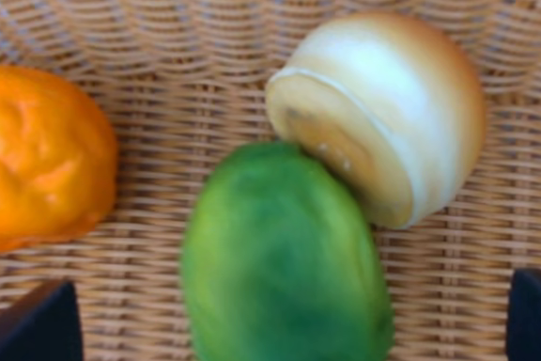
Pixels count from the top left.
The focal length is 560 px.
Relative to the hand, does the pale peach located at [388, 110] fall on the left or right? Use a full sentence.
Relative to the gripper, the pale peach located at [388, 110] is on the right.
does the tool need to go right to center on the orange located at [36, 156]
no
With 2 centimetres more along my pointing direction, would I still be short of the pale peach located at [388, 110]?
yes
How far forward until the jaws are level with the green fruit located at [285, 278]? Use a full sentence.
The fingertips would draw even with the green fruit located at [285, 278] after a forward move of 3.5 centimetres.
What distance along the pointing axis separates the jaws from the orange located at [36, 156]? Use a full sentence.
Along the gripper's pointing direction, the orange located at [36, 156] lies ahead of the fingertips by 5.3 centimetres.
